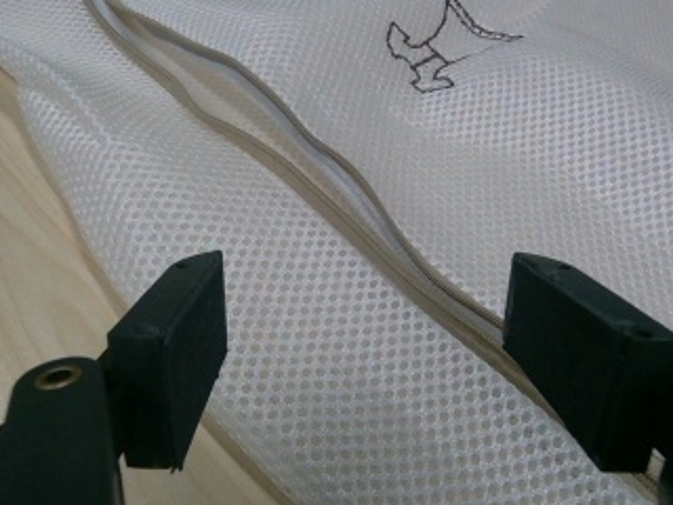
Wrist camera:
Pick the farther one: point column 360, row 192 or point column 345, row 476. Return JSON. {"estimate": "point column 360, row 192"}
Which is nearer to us in this shot, point column 200, row 62 or point column 421, row 396? Return JSON. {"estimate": "point column 421, row 396"}
Next: point column 62, row 377 or point column 398, row 434, which is closer to the camera? Return JSON. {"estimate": "point column 62, row 377"}
Is it more than 200 millimetres from the camera to point column 402, row 350? Return JSON. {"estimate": false}
How far is point column 421, row 396 to point column 360, row 192? (in millimetres) No need to be exact. Return JSON. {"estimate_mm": 75}
